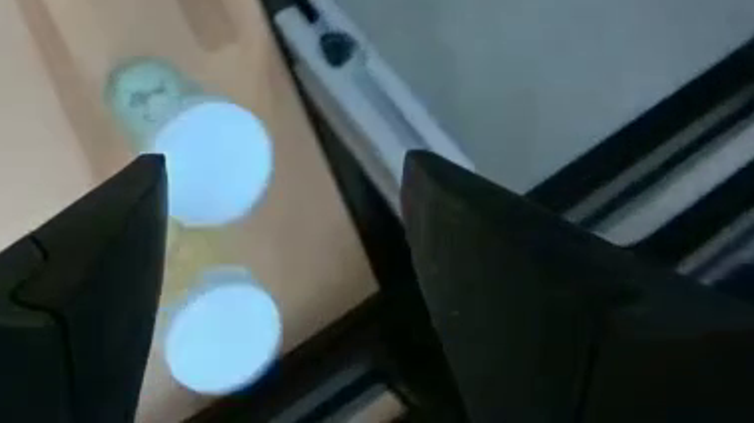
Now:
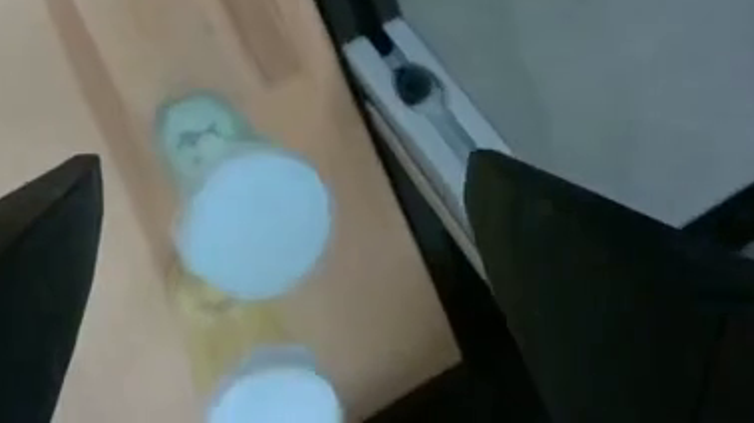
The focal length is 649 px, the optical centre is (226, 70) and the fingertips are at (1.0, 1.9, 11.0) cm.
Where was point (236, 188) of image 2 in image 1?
[185, 138]
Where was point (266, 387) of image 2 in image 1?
[217, 304]
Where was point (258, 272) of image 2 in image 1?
[206, 205]
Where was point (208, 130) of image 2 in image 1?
[157, 91]
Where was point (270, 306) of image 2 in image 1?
[215, 233]
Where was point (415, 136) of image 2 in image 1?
[339, 94]
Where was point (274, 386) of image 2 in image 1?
[224, 302]
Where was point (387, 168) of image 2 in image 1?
[313, 119]
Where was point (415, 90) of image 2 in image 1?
[339, 54]
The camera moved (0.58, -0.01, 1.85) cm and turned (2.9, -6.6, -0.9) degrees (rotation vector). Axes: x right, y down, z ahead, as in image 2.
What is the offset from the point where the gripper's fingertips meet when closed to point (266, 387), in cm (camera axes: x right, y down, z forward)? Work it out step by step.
In image 1: (217, 304)
Lens distortion: small
Without the rotation = (217, 304) rotated by (-2.9, 6.6, 0.9) degrees = (289, 344)
Disparity in y = 344 - 387 = -43 px
Pixels from centre = 344 - 70 = 274 px
Depth = (focal length × move down - pixels from centre × move ahead) / disparity = (649 × (-0.01) - 274 × 1.85) / (-43) = (-6.49 - 506.9) / (-43) = -513.39 / (-43) = 11.9 cm
Right of the camera = (x - centre x) × depth / focal length = (266 - 226) × 11.9 / 649 = 0.7 cm
Down from the camera = (y - centre y) × depth / focal length = (387 - 70) × 11.9 / 649 = 5.8 cm
Offset = (right, down, depth) - fingertips = (0.7, 5.8, 11.9) - (1.0, 1.9, 11.0) = (-0.3, 3.9, 0.9) cm
If I closed now, would that point be between the fingertips? no
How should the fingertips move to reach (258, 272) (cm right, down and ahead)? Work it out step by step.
In image 1: (206, 205)
Lens distortion: small
Without the rotation = (206, 205) rotated by (-2.9, 6.6, 0.9) degrees = (279, 240)
Disparity in y = 240 - 272 = -32 px
Pixels from centre = 240 - 70 = 170 px
Depth = (focal length × move down - pixels from centre × move ahead) / disparity = (649 × (-0.01) - 170 × 1.85) / (-32) = (-6.49 - 314.5) / (-32) = -320.99 / (-32) = 10.0 cm
Right of the camera = (x - centre x) × depth / focal length = (258 - 226) × 10.0 / 649 = 0.5 cm
Down from the camera = (y - centre y) × depth / focal length = (272 - 70) × 10.0 / 649 = 3.1 cm
Offset = (right, down, depth) - fingertips = (0.5, 3.1, 10.0) - (1.0, 1.9, 11.0) = (-0.5, 1.2, -1.0) cm
If I closed now, would that point be between the fingertips? yes
